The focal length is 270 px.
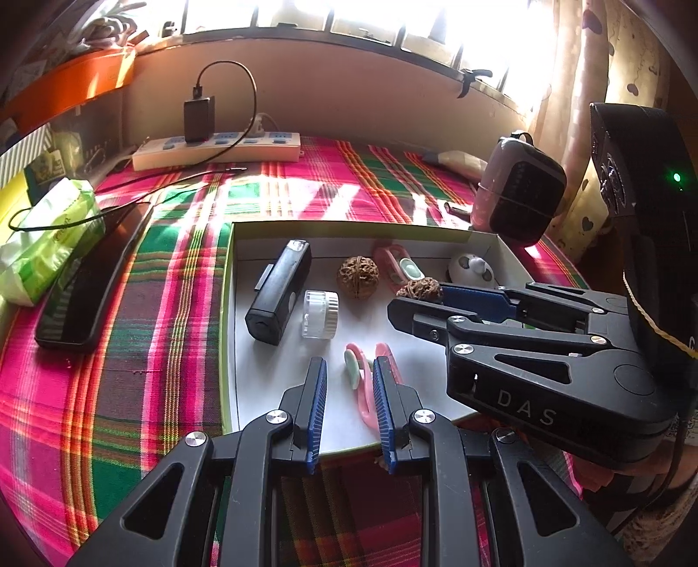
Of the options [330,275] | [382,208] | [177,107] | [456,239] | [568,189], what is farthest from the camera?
[568,189]

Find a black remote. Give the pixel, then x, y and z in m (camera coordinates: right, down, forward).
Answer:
(278,296), at (-0.037, 0.000, 0.139)

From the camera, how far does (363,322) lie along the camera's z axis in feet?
0.572

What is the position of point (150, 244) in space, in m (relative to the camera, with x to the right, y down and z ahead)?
(-0.169, -0.045, 0.181)

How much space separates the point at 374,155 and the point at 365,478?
0.459 metres

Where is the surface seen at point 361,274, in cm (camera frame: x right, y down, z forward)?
(0.8, -1.4, 17.3)

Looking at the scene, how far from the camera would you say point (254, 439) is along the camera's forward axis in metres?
0.067

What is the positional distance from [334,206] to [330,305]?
159 millimetres

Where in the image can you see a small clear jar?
(320, 313)

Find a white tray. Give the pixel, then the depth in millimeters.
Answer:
[271,384], 133 millimeters

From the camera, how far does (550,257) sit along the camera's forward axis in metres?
0.332

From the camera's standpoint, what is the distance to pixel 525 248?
12.73 inches

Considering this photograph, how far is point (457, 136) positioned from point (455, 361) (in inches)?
24.02

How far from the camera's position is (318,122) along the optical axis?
43.8 cm

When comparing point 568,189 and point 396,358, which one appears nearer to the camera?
point 396,358

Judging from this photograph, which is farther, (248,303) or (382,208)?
(382,208)

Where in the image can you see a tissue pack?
[47,235]

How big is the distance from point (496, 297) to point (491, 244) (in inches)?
5.30

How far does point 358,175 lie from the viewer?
0.342m

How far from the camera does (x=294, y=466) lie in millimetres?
65

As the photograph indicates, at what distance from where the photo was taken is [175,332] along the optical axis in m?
0.139
